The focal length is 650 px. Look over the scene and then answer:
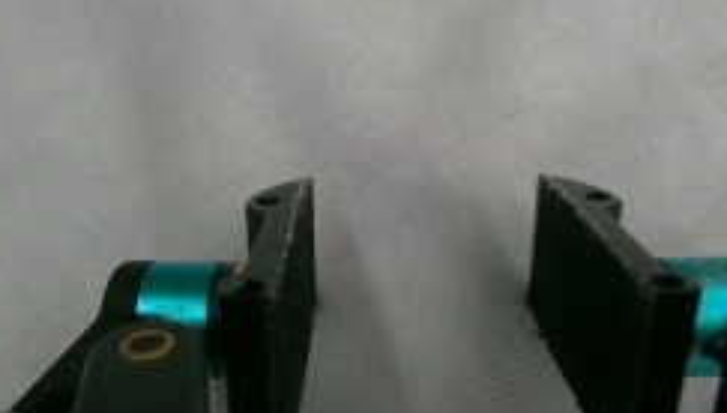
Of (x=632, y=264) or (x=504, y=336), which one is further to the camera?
(x=504, y=336)

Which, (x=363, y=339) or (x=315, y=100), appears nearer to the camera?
(x=363, y=339)

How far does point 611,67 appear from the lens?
16.5 cm

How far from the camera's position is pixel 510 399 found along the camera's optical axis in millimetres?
135

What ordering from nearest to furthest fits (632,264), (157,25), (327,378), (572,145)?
1. (632,264)
2. (327,378)
3. (572,145)
4. (157,25)

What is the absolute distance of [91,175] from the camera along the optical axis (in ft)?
0.543

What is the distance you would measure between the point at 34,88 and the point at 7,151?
0.066 feet

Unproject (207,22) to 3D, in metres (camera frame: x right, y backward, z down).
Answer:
(-0.043, -0.177, -0.050)

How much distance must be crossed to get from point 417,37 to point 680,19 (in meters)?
0.068

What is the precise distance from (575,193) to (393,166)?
2.58 inches

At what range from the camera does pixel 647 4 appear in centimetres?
17.1

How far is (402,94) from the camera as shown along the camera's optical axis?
0.541 feet

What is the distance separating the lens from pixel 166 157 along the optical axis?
16.5cm

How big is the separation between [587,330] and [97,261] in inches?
4.53

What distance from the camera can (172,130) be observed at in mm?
168

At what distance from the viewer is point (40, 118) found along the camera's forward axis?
0.572ft

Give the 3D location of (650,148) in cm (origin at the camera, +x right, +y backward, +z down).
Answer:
(6.8, -15.5, -1.4)

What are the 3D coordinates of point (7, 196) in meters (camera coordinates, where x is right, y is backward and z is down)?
(-0.091, -0.165, -0.003)

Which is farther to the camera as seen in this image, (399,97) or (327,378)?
(399,97)

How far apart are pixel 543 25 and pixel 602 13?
0.054 feet

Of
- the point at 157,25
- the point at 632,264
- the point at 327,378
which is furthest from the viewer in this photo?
the point at 157,25

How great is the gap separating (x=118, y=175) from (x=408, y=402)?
9.2 centimetres

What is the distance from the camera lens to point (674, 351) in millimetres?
73
